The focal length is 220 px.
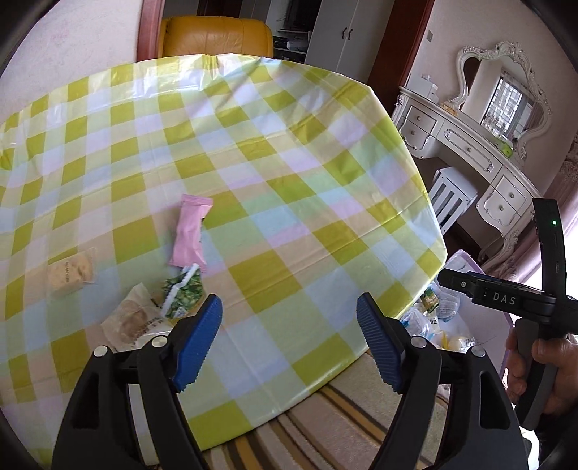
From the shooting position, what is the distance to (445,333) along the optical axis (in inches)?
14.38

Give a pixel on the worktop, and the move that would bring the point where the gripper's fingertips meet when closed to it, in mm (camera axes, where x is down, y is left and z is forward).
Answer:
(289, 152), offset (-192, 0, 246)

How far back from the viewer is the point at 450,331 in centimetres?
37.3

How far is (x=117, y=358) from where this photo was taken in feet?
0.20

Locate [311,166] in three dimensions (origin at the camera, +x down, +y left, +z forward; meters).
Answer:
(-0.128, -0.037, 0.367)

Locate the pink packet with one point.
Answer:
(191,231)

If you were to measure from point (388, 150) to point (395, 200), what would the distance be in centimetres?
8.9

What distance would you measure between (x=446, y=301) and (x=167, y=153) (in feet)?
2.04

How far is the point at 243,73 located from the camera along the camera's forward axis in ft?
1.39

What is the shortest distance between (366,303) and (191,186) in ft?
0.91

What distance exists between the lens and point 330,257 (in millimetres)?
257

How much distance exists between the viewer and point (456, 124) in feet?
2.94

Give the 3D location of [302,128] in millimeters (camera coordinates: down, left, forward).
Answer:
(-220, -25, 396)

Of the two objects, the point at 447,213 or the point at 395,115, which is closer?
the point at 447,213

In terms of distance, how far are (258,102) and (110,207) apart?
1.187ft

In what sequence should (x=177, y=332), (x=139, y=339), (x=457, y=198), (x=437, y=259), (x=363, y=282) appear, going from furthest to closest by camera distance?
(x=457, y=198) → (x=437, y=259) → (x=363, y=282) → (x=139, y=339) → (x=177, y=332)

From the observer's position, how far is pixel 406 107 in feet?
3.65

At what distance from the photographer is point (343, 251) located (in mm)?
266

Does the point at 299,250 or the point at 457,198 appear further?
the point at 457,198
